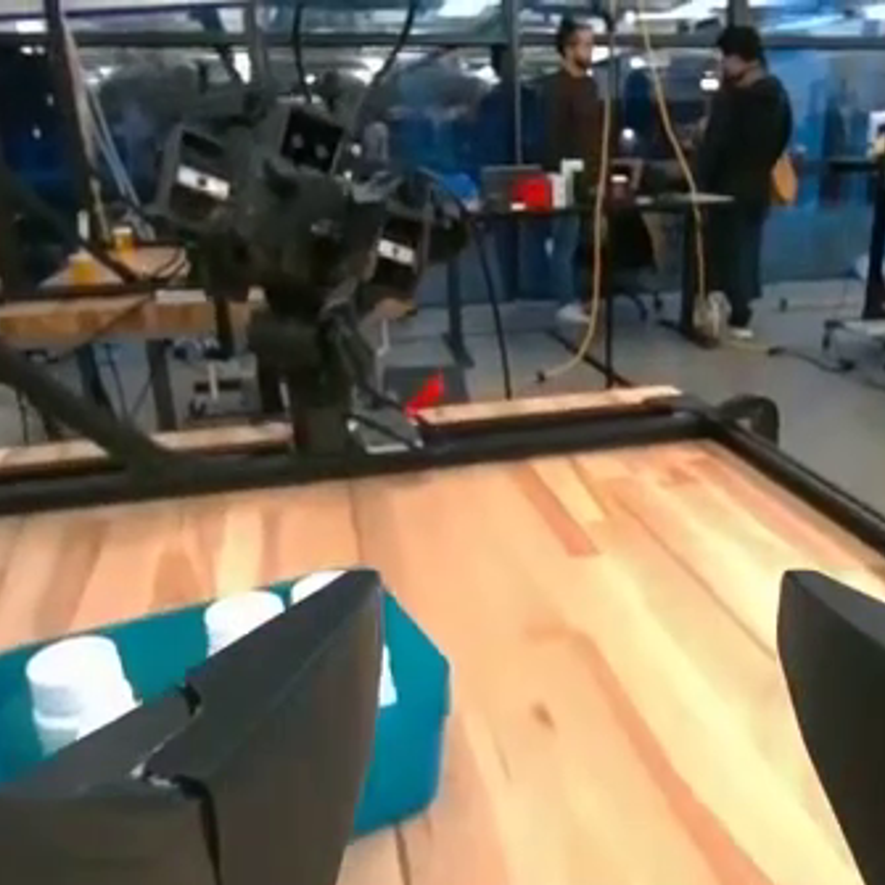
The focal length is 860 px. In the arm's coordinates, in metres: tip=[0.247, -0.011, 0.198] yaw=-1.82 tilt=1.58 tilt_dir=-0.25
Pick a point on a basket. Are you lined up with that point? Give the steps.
Basket: at (418, 693)
Where the gripper would land, going straight down: below the image
Error right in the image ≈ -0.063 m
Error up in the image ≈ 0.211 m
Image right, in the arm's axes = (cos(yaw), sin(yaw)) = (cos(-1.82), sin(-1.82)) = (-0.247, -0.969)
Image up, in the arm's axes = (-sin(yaw), cos(yaw)) = (0.969, -0.247)
Move = error right × image right + error up × image up = -0.063 × (-0.247, -0.969) + 0.211 × (0.969, -0.247) = (0.220, 0.009) m
Goal = tip + move = (0.247, -0.011) + (0.220, 0.009) = (0.467, -0.002) m
Length of the move = √(0.220² + 0.009²) = 0.220 m
Lined up (within 0.02 m)? 0.220 ≥ 0.02, so no
